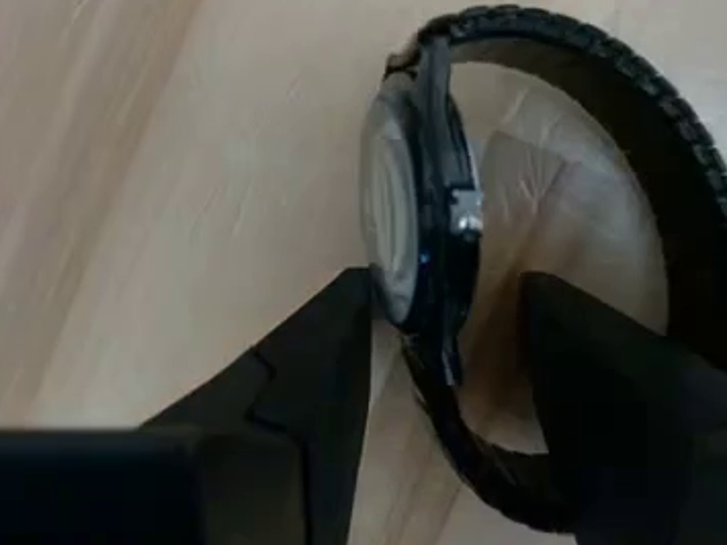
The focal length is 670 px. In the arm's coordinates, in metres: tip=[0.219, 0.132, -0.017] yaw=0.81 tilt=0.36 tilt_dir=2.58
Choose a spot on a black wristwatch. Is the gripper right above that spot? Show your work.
Black wristwatch: pixel (551, 255)
Spot straight below the gripper: (451, 297)
Error right in the picture ≈ 0.016 m
Error up in the picture ≈ 0.008 m
Picture right, in the arm's axes = (cos(yaw), sin(yaw)) = (cos(0.81), sin(0.81)) = (0.689, 0.724)
Picture up, in the arm's axes = (-sin(yaw), cos(yaw)) = (-0.724, 0.689)
Move = error right × picture right + error up × picture up = 0.016 × (0.689, 0.724) + 0.008 × (-0.724, 0.689) = (0.005, 0.017) m
New position = tip + move = (0.219, 0.132) + (0.005, 0.017) = (0.224, 0.149) m
Length of the move = √(0.005² + 0.017²) = 0.018 m
Lined up (within 0.02 m)? 0.018 < 0.02, so yes
